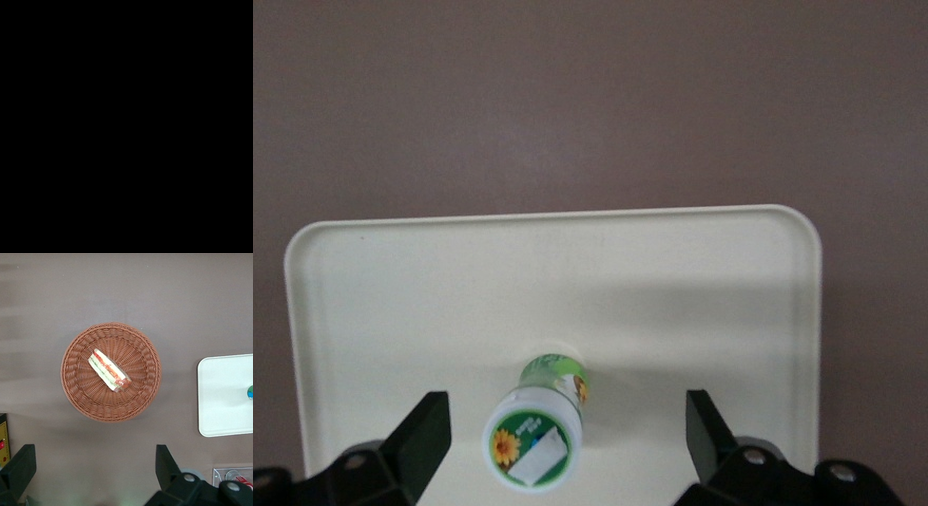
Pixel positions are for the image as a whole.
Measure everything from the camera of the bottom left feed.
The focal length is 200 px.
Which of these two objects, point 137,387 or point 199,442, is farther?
point 199,442

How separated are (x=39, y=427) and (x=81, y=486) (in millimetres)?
244

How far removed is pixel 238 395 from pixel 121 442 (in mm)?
399

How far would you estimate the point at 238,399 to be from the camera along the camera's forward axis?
66.3cm

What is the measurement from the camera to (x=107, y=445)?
2.133 feet

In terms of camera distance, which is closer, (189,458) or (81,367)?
(81,367)

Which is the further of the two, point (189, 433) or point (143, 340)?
point (189, 433)

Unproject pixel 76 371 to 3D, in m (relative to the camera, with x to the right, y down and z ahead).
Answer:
(-0.146, -0.023, 0.583)

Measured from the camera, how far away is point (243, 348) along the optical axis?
0.642 m

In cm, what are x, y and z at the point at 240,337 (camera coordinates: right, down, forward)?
(34.1, -12.7, 63.6)

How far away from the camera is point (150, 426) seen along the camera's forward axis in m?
0.655

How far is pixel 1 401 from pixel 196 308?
0.650m

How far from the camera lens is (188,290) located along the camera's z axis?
1.987 ft

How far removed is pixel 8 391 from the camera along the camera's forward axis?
23.64 inches

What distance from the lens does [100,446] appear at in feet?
2.129

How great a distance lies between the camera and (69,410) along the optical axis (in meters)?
0.625

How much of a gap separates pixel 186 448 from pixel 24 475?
63.5 cm
